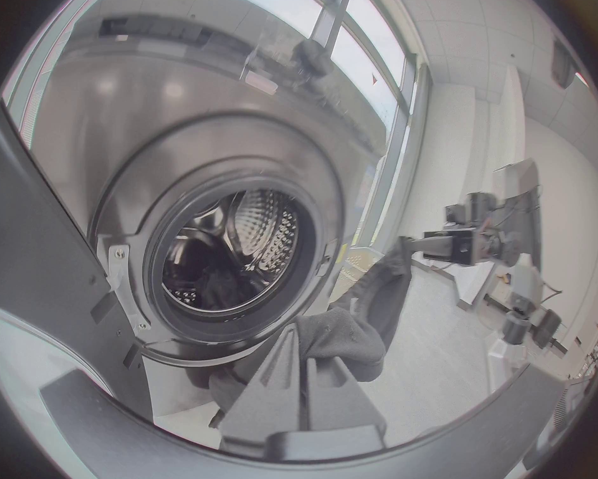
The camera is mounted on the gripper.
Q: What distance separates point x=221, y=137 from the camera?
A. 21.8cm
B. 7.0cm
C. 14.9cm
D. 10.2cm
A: C
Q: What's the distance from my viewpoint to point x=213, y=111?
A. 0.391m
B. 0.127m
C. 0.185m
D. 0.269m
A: B
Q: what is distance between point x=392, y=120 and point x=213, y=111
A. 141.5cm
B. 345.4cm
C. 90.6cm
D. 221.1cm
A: D
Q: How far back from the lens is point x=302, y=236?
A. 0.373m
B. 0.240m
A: A
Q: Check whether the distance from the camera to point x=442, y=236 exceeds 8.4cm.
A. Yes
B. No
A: A
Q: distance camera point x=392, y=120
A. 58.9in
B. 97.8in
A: A
